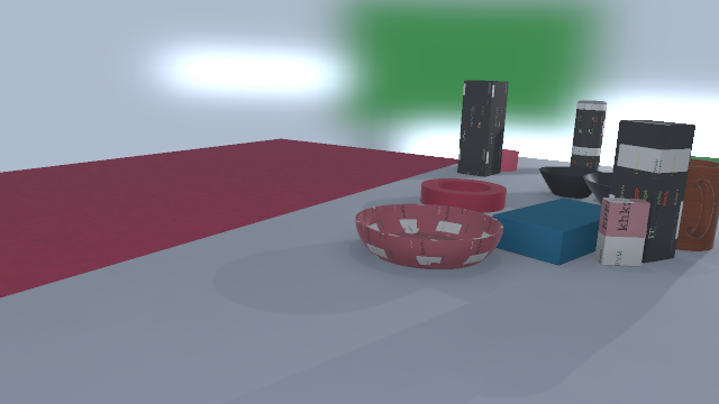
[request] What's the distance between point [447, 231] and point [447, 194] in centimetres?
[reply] 12.8
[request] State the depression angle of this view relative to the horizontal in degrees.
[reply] 13
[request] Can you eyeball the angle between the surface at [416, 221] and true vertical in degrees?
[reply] 29
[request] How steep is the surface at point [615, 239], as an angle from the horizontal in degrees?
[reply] 90
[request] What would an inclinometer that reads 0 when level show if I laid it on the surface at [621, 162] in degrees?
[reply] 90
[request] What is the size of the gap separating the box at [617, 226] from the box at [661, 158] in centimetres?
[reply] 0.4
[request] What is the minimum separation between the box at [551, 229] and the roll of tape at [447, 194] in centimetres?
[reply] 8.7
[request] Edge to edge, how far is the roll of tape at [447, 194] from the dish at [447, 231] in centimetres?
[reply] 11.0
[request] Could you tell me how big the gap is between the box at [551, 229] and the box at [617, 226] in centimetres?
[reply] 1.2
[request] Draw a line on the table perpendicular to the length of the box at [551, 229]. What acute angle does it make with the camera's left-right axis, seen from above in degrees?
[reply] 47
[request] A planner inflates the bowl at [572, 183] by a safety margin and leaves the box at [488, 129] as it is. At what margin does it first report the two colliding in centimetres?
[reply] 11.8
